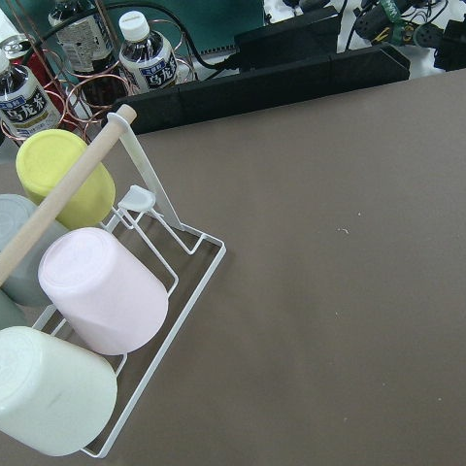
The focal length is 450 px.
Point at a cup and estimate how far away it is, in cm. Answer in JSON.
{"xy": [112, 300], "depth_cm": 30.9}
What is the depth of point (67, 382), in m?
0.288
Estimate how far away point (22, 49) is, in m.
0.585
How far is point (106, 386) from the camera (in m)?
0.323
